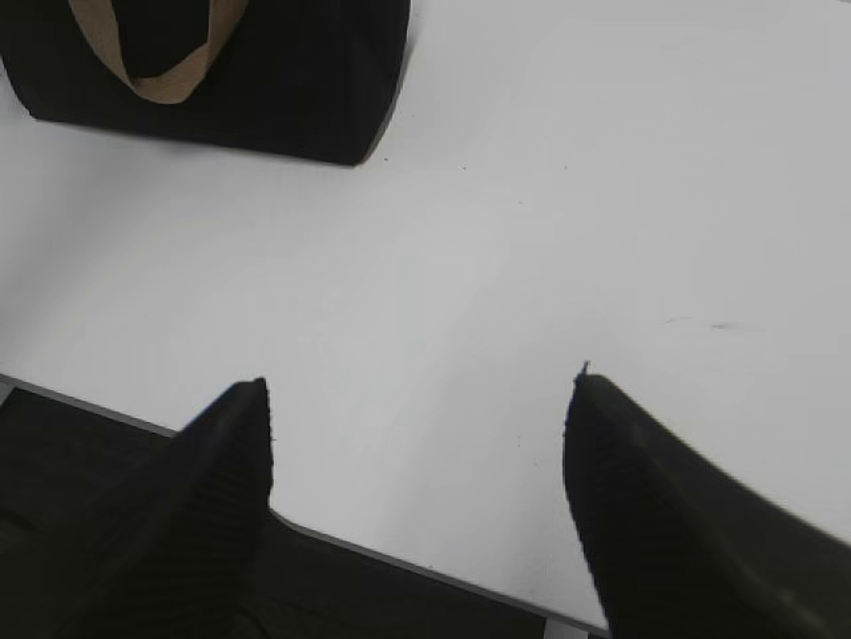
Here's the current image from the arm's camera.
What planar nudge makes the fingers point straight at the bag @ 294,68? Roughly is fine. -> 3 in to the left and 1 in up
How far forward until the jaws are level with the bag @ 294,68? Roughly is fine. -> approximately 13 in
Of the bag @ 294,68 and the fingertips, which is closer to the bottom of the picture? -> the fingertips
